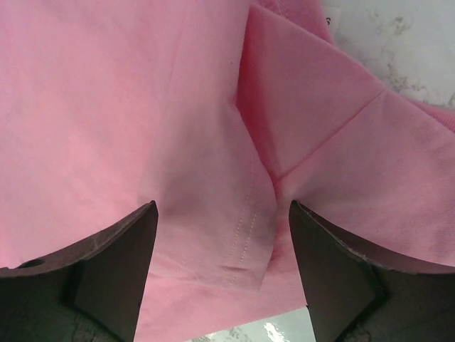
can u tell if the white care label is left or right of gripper The white care label is positioned to the gripper's right.
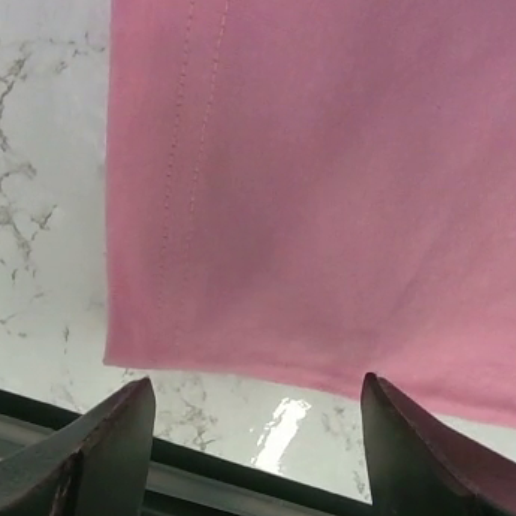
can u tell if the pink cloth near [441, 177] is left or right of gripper The pink cloth is positioned to the gripper's right.
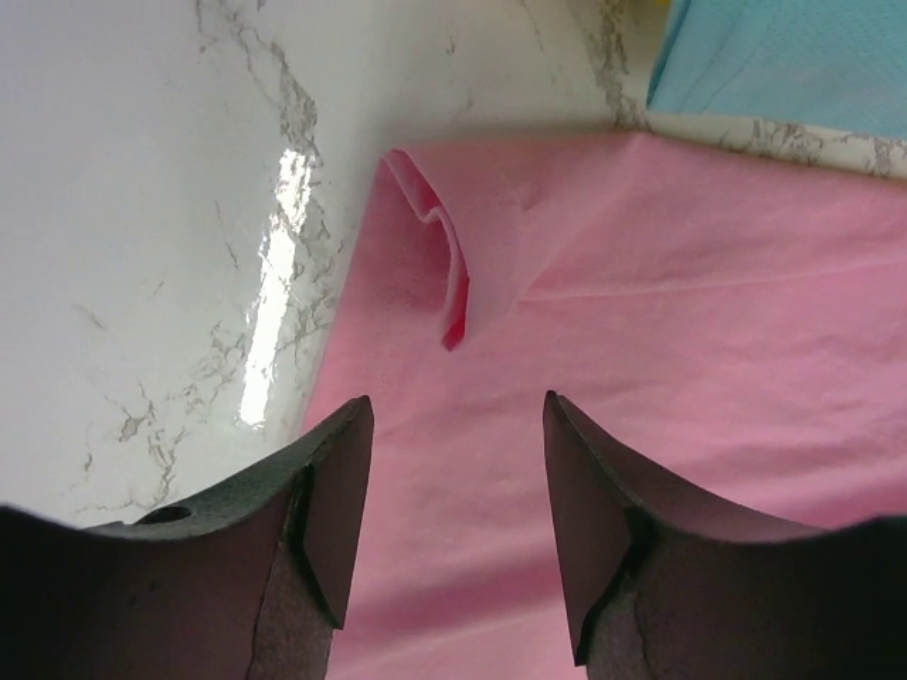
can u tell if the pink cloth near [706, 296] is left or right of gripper The pink cloth is positioned to the gripper's right.
